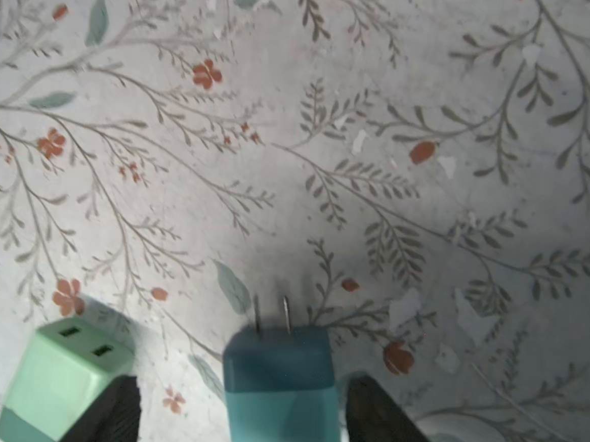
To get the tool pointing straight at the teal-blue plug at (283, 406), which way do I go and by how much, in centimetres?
1.1 to the right; 2.4 down
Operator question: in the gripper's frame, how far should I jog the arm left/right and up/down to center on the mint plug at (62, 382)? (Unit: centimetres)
7.8 to the left; 3.7 down
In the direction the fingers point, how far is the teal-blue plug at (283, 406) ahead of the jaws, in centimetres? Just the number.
1.4
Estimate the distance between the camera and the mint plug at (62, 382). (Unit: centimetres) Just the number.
14.0
